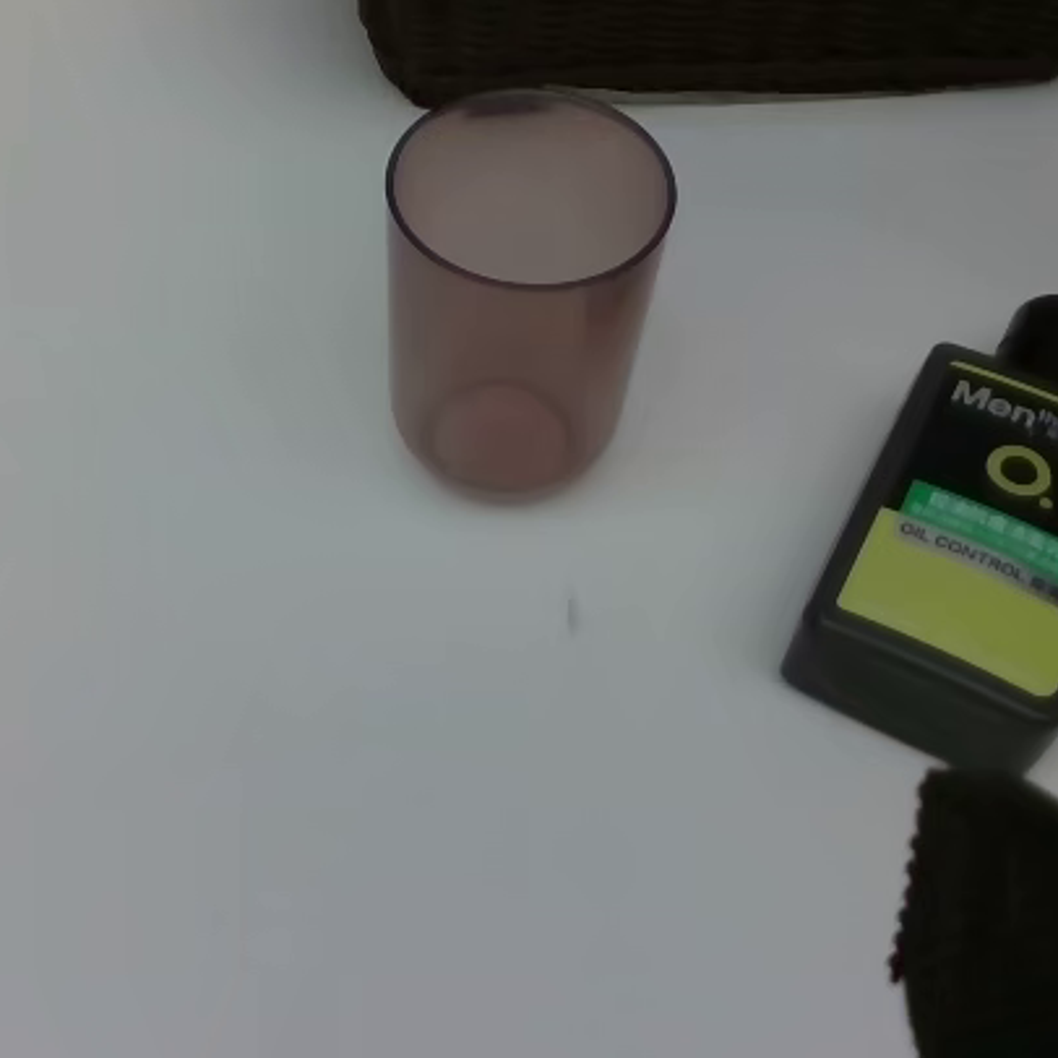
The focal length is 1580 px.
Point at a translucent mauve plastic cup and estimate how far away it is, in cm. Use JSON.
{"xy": [532, 290], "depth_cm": 36.5}
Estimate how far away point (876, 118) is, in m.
0.550
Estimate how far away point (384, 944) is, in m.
0.373
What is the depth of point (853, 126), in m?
0.548
